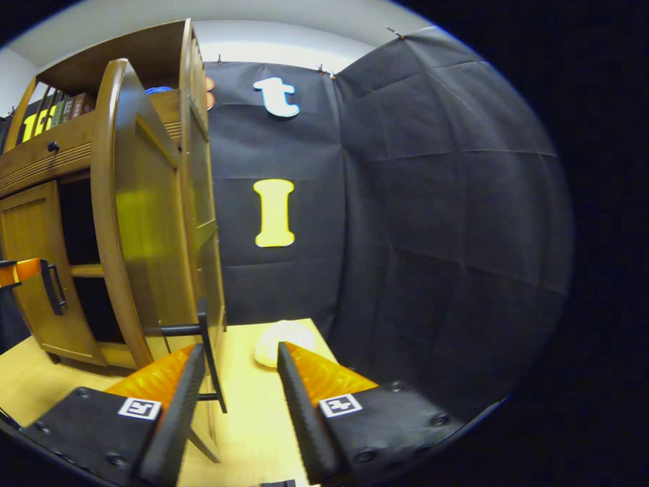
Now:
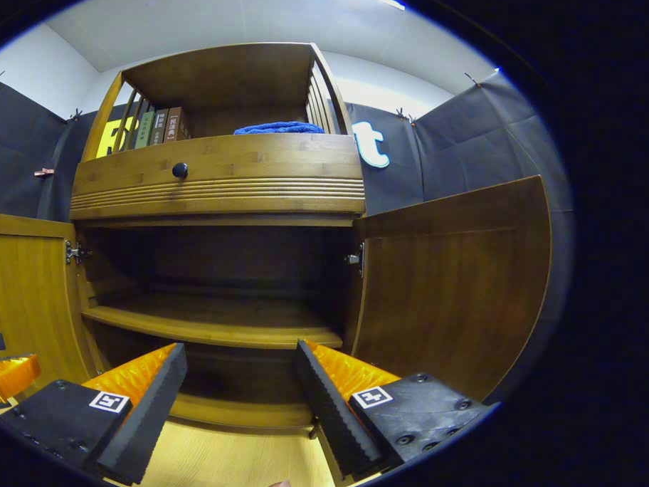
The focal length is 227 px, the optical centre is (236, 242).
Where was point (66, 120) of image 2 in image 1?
[4, 118]
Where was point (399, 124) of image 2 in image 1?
[318, 78]
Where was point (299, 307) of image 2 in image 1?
hidden
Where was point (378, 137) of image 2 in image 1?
[289, 90]
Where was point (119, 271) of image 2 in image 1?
hidden
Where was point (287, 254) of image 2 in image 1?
hidden
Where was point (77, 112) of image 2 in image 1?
[13, 108]
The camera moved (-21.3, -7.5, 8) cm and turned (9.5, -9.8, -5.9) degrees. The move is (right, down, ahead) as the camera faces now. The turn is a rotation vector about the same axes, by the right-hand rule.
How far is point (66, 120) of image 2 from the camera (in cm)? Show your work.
Same point in image 1: (4, 118)
Lens distortion: too large to triangulate
Depth by eye ≈ 86.3 cm
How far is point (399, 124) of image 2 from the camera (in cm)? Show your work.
Same point in image 1: (318, 78)
Lens distortion: too large to triangulate
Depth by eye ≈ 88.4 cm
